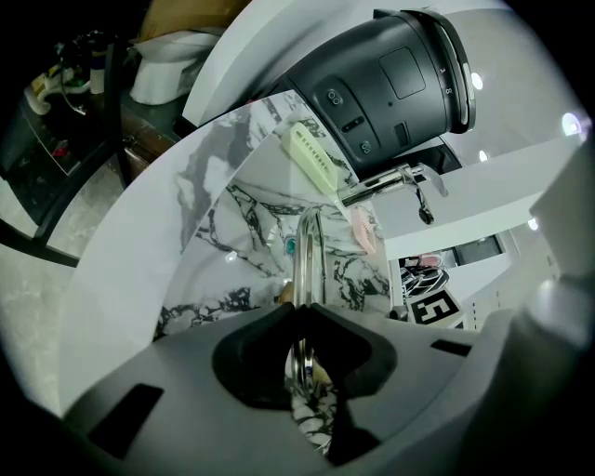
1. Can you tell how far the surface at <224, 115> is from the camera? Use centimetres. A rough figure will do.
Depth: 6 centimetres.
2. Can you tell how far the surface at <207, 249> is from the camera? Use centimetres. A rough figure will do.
19 centimetres.
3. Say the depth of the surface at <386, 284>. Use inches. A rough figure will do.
Maybe 13 inches.
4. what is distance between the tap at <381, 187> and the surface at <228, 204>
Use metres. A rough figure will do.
About 0.29 metres, straight-line.
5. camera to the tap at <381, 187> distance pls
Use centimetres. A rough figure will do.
That's 24 centimetres.
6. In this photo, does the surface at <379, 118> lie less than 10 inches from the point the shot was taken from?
no
